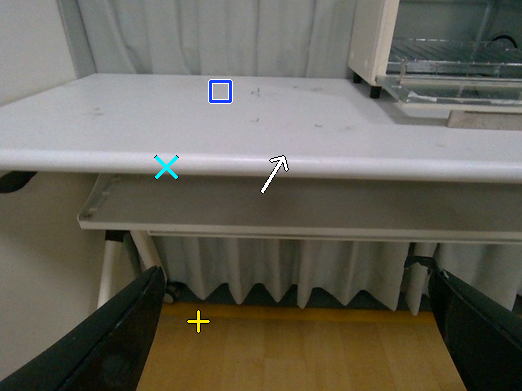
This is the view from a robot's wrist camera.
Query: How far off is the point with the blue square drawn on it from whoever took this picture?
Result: 62.8 cm.
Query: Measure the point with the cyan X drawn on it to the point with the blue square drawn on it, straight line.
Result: 31.5 cm.
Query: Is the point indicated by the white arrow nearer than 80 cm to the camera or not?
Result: Yep.
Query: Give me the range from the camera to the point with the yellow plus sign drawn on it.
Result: 92.1 cm.
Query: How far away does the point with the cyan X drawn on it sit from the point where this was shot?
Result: 36.8 cm.
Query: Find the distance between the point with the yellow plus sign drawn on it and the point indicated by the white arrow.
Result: 70.4 cm.
